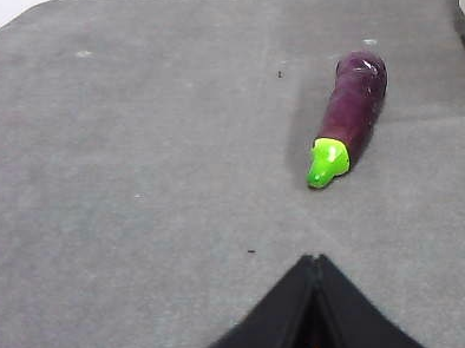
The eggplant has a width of 38 millimeters.
